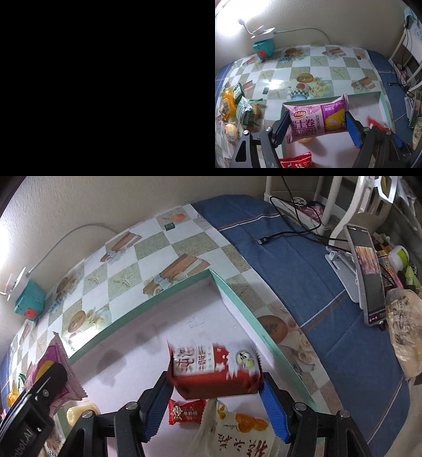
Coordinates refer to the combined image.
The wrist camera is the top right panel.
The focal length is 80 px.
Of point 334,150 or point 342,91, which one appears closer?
point 334,150

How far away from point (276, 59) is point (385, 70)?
1.713 feet

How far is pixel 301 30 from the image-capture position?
0.312m

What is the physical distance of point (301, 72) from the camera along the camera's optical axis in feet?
0.906

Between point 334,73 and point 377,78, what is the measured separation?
0.186 meters

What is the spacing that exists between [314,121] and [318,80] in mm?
175

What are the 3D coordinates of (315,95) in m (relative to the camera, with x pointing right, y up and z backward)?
(-0.007, -0.031, -0.233)

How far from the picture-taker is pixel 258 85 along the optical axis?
9.52 inches

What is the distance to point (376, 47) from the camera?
387mm

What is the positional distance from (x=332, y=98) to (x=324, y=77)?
89 mm

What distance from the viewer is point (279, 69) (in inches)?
11.11

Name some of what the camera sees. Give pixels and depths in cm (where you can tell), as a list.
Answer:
- red snack bag [298,164]
- purple Swiss roll packet [316,122]: 9.6 cm
- white power strip [266,34]: 23.2 cm

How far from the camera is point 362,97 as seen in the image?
220 millimetres

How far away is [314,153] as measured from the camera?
0.144 meters

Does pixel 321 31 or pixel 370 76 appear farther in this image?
pixel 321 31

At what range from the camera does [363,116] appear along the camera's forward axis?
198 mm

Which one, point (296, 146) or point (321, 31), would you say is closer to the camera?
point (296, 146)

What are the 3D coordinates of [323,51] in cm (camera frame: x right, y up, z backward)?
(2.2, 14.1, -34.4)
